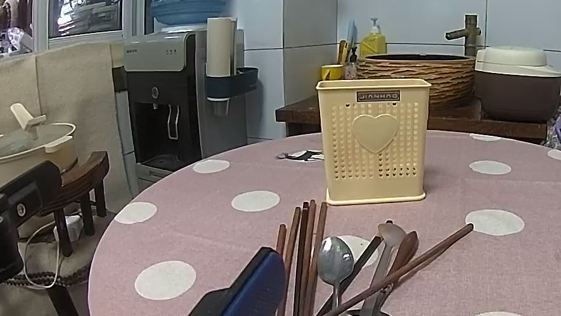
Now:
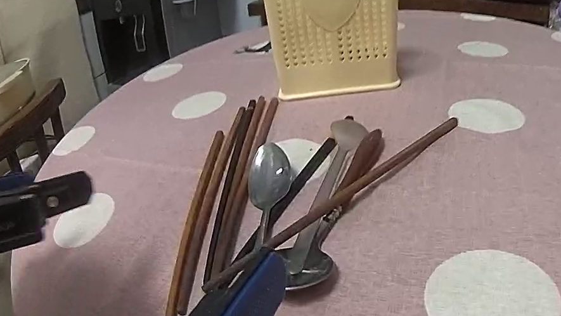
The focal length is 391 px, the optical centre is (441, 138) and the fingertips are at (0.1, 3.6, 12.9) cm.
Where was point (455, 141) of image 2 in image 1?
[471, 241]
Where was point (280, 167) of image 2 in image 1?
[345, 255]
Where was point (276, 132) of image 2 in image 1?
[330, 229]
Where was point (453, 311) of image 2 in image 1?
out of view
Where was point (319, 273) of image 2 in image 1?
out of view
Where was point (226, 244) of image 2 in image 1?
[308, 307]
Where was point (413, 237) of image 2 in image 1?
[446, 304]
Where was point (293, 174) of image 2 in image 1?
[353, 260]
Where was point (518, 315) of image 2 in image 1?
out of view
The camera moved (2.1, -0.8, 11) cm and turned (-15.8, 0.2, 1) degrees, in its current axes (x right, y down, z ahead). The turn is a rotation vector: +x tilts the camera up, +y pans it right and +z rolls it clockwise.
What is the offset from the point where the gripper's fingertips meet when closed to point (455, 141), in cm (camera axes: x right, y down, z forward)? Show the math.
Same point in image 1: (471, 241)
Lens distortion: too large to triangulate
Depth ≈ 32.5 cm
Right of the camera = (x - centre x) * depth / focal length = (455 - 441) * 32.5 / 391 = 1.2 cm
Down from the camera = (y - centre y) * depth / focal length = (141 - 138) * 32.5 / 391 = 0.2 cm
Offset = (right, down, depth) - fingertips = (1.2, 0.2, 32.5) - (0.1, 3.6, 12.9) = (1.1, -3.4, 19.6) cm
Between the fingers? no
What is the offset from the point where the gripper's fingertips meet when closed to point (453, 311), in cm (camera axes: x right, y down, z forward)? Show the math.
Same point in image 1: out of view, so can't triangulate
Depth ≈ 18.3 cm
Right of the camera ≈ 0.6 cm
Down from the camera ≈ 8.7 cm
Offset = (right, down, depth) - fingertips = (0.6, 8.7, 18.3) - (0.1, 3.6, 12.9) = (0.5, 5.1, 5.4) cm
Between the fingers? no
